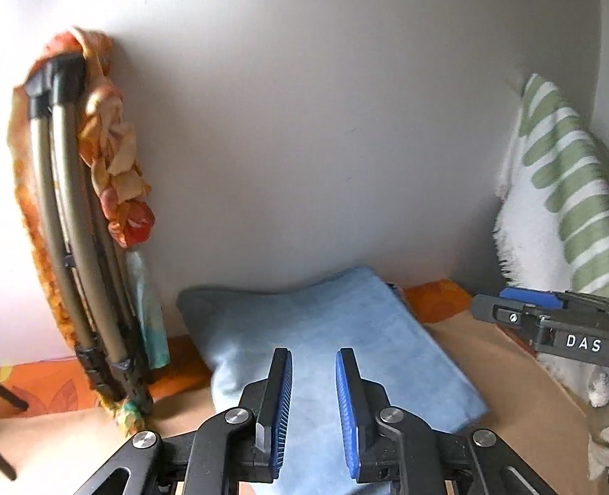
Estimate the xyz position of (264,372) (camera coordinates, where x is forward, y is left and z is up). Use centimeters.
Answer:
(26.9, 3.9, -11.7)

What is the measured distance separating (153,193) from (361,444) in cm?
25.4

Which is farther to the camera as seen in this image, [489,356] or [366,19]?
[489,356]

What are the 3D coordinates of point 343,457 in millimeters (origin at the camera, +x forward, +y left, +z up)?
(195, -29, -161)

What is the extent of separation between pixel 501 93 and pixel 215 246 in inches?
18.17

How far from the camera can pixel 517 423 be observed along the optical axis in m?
0.246

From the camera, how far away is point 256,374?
0.868 ft

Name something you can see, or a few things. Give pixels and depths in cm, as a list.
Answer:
- light blue denim pants (329, 345): 30.2 cm

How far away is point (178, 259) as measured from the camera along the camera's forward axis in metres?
0.286

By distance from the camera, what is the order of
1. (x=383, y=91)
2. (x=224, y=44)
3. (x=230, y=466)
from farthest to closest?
(x=383, y=91), (x=224, y=44), (x=230, y=466)

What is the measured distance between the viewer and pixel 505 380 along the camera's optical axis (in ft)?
1.005

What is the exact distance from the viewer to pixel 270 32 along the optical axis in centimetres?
21.6

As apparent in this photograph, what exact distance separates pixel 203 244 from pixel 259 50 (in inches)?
7.45

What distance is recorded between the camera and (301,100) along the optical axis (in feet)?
0.862

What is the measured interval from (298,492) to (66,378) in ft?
0.886

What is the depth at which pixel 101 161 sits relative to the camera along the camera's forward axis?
0.165 m

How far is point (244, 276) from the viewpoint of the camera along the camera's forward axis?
33.0 cm

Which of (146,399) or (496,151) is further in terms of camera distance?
(496,151)
